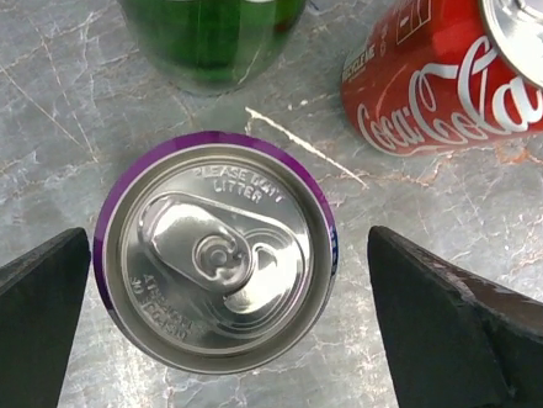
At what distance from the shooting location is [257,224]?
11.5 centimetres

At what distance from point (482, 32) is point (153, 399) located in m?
0.20

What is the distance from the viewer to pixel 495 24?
120 mm

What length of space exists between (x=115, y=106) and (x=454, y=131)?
0.480 ft

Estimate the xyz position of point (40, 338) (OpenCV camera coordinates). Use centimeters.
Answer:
(-5.4, 3.1, 11.0)

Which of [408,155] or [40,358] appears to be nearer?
[40,358]

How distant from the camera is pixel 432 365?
4.15 inches

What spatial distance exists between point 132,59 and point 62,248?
12.4 cm

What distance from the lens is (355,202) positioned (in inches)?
9.17

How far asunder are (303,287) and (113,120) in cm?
14.2

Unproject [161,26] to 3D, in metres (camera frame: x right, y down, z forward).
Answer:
(-0.032, -0.052, 0.135)

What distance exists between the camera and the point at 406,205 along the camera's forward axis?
236mm

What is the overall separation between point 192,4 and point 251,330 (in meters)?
0.08

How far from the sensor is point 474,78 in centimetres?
13.0

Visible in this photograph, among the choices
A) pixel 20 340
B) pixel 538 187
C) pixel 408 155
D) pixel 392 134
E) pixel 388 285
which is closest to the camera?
pixel 20 340

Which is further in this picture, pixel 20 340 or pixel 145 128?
pixel 145 128

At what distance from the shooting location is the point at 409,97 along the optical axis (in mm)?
160

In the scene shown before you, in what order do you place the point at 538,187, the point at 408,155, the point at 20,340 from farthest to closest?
1. the point at 538,187
2. the point at 408,155
3. the point at 20,340

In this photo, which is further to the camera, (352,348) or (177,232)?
(352,348)

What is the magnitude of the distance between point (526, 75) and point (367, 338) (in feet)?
0.49

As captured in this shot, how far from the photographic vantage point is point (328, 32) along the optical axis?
23.1 centimetres

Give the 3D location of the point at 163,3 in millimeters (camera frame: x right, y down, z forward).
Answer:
(-29, -54, 124)

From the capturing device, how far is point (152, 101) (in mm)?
220
